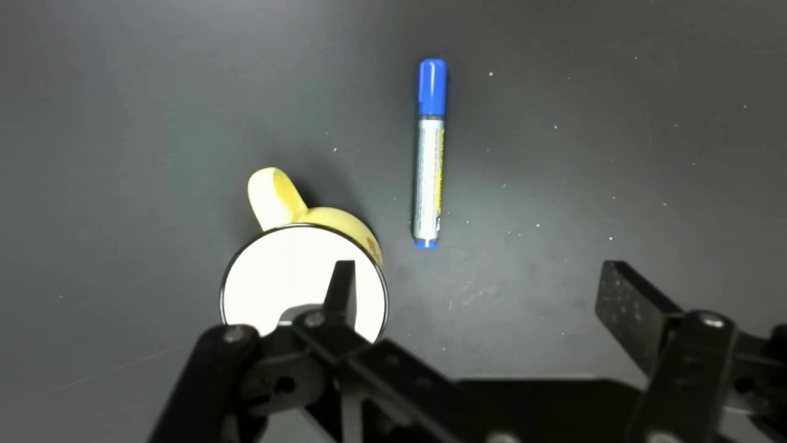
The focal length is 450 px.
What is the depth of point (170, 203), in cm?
32.9
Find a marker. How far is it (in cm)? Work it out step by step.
Pixel: (430, 167)
Edges: (425, 248), (433, 58)
Size in pixels = sqrt((433 - 425)^2 + (248 - 58)^2) = 190 px
Real size: about 12.9 cm
Depth = focal length * real size / size in pixels = 450 * 12.9 / 190 = 30.6 cm
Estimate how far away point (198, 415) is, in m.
0.083
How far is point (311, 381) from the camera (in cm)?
11.6
